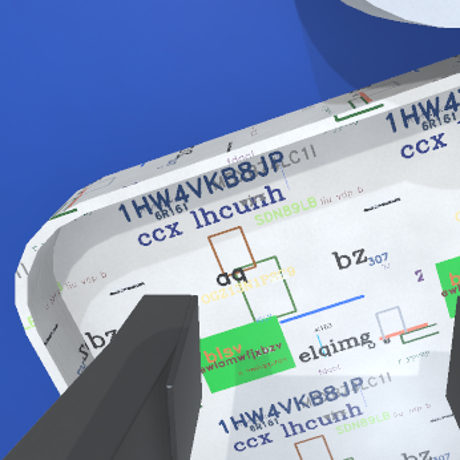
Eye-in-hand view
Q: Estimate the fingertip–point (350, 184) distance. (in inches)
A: approx 3.8 in
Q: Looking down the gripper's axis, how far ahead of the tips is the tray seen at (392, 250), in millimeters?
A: 94 mm.
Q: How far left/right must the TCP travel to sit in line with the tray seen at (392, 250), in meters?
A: Probably 0.033 m right.
